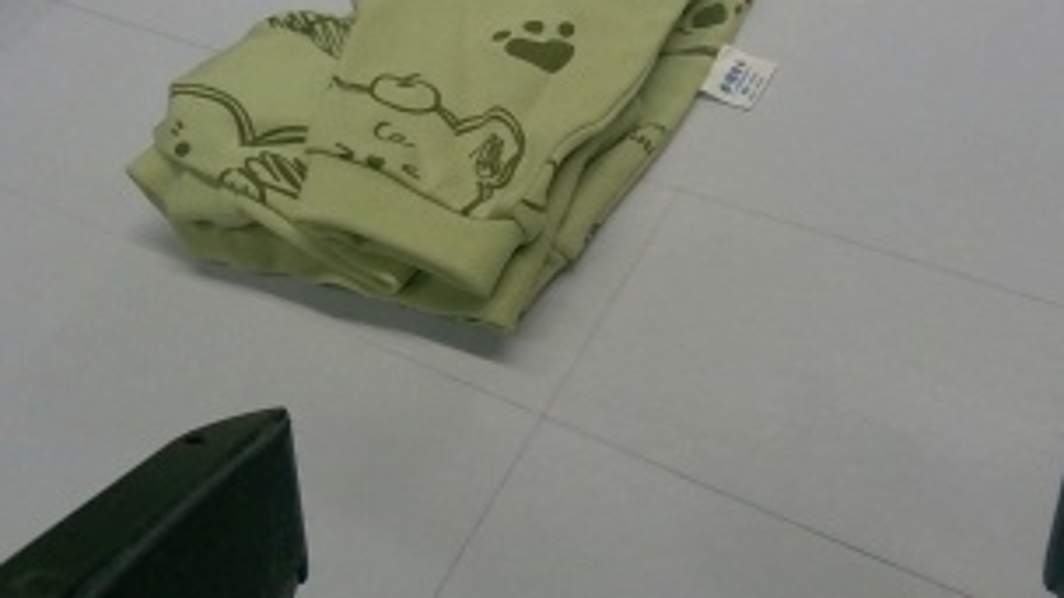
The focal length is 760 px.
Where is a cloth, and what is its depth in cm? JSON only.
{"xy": [397, 155], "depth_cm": 22.3}
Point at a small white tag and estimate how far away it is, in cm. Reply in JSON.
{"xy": [740, 75], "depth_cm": 27.2}
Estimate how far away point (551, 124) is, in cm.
23.4
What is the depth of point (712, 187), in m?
0.250
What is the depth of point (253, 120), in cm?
23.1
